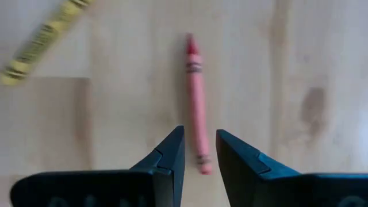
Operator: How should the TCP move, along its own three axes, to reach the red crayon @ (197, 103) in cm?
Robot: left by 0 centimeters; up by 1 centimeter; forward by 2 centimeters
